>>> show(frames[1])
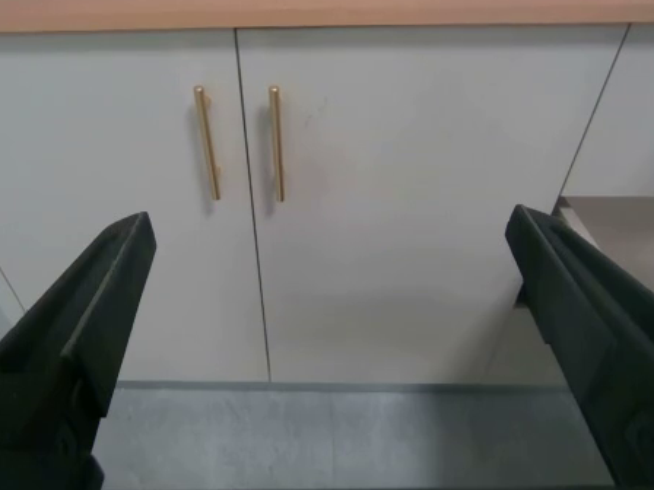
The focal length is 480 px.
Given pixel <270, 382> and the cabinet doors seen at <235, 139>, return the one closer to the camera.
cabinet doors seen at <235, 139>
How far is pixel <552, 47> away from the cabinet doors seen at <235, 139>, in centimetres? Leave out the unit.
34.0
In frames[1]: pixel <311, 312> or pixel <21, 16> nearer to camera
pixel <21, 16>
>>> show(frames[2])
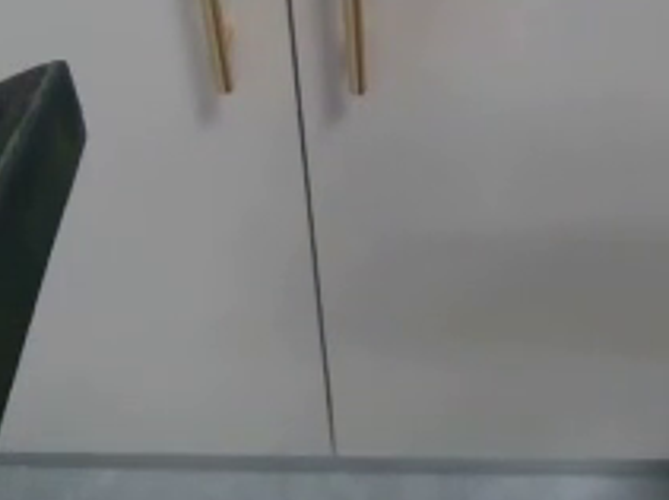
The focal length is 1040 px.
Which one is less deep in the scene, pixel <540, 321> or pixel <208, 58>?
pixel <208, 58>
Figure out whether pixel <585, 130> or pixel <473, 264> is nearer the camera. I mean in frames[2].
pixel <585, 130>
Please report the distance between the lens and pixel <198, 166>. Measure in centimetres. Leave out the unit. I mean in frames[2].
67.7
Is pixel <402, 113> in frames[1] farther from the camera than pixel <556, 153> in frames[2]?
No
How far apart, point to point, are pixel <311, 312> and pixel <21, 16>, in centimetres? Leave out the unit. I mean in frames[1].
52.3
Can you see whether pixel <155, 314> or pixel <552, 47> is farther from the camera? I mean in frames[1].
pixel <155, 314>
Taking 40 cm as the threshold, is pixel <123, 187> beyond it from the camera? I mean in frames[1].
Yes
